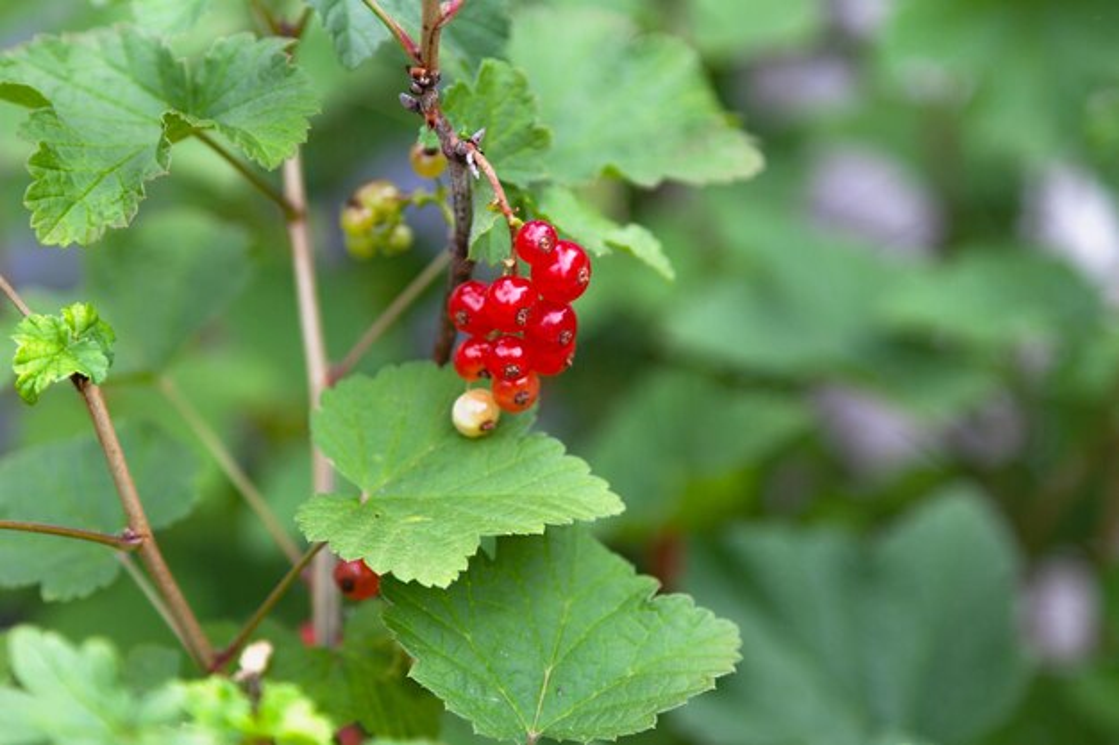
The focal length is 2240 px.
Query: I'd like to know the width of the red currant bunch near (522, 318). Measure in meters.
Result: 0.022
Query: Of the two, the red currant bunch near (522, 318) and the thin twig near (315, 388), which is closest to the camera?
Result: red currant bunch
